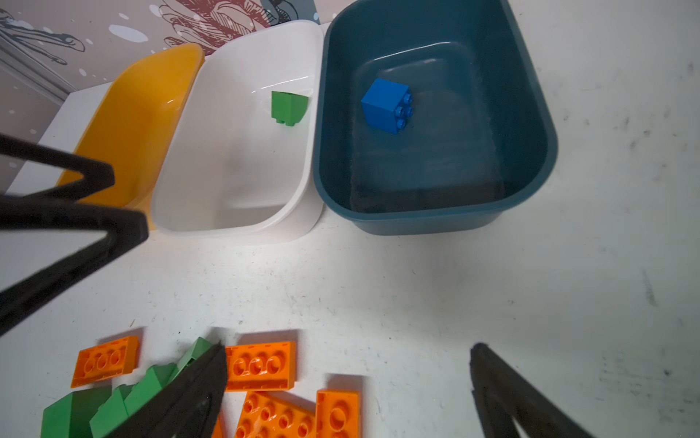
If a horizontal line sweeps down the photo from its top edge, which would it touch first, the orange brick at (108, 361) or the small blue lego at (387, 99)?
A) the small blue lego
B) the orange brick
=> A)
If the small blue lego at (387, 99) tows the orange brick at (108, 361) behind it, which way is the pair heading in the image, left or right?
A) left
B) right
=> B)
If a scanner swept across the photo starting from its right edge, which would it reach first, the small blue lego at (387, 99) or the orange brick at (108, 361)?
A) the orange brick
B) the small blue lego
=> B)
